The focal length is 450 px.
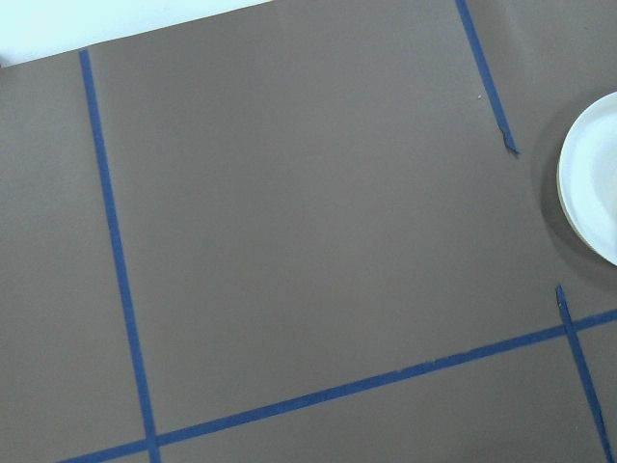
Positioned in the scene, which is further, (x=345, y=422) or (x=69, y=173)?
(x=69, y=173)

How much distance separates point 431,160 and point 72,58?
0.391 metres

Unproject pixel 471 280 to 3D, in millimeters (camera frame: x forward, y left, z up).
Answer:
(434, -158, -45)

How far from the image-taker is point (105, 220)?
0.446 metres

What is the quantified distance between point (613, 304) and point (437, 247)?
176 millimetres

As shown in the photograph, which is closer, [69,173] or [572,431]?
[572,431]

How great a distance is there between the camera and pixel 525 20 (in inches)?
18.67

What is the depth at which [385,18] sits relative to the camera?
0.476 meters

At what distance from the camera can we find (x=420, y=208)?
1.460 ft

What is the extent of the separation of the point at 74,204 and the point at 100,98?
0.376 feet

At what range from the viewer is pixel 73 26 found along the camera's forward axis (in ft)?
1.569

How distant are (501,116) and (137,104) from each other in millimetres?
376

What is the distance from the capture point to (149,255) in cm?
44.1

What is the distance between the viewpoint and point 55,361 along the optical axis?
426 millimetres

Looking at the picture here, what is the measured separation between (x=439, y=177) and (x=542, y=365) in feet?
0.667

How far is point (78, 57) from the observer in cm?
47.3

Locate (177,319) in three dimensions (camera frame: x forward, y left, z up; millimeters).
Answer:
(432, 126, -83)

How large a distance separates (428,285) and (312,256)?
0.379ft

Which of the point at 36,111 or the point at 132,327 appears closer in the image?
the point at 132,327

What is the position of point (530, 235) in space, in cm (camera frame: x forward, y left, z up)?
(44.0, -21.8, -0.2)

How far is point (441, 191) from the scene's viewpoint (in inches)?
17.61
